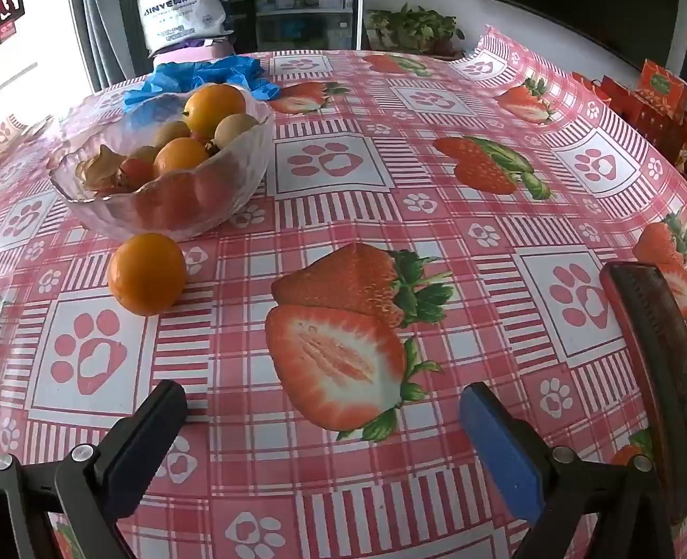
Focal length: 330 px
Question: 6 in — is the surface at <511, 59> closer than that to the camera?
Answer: no

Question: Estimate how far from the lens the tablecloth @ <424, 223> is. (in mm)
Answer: about 183 mm

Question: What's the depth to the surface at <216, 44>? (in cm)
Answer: about 101.8 cm

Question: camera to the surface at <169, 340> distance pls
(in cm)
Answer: about 13.2 cm

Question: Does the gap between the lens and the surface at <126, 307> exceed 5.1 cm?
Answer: yes

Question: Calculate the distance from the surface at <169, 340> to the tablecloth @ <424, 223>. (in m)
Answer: about 0.148 m

